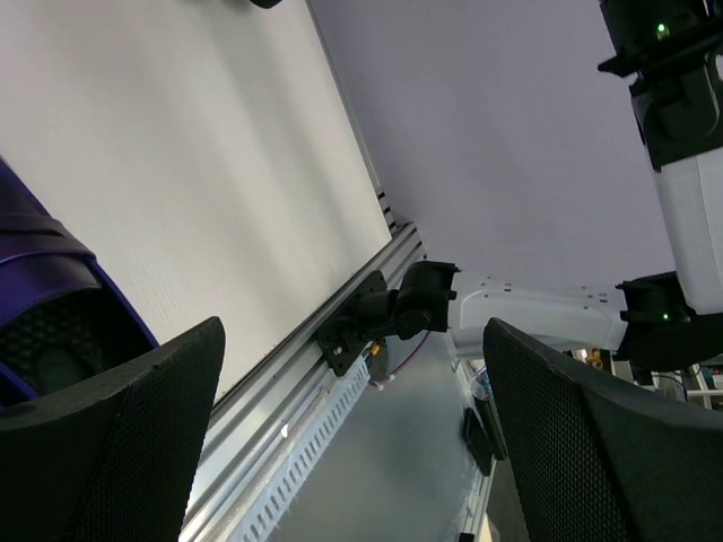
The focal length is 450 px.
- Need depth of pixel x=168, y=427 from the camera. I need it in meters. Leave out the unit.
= 0.106
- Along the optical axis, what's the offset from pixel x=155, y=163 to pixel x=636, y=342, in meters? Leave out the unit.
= 0.067
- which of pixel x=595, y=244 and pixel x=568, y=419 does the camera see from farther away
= pixel x=595, y=244
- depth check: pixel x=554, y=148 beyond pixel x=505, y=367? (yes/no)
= Yes.
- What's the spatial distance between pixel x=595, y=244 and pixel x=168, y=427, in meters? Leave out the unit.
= 0.807
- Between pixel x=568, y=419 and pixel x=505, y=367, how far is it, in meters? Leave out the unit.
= 0.038
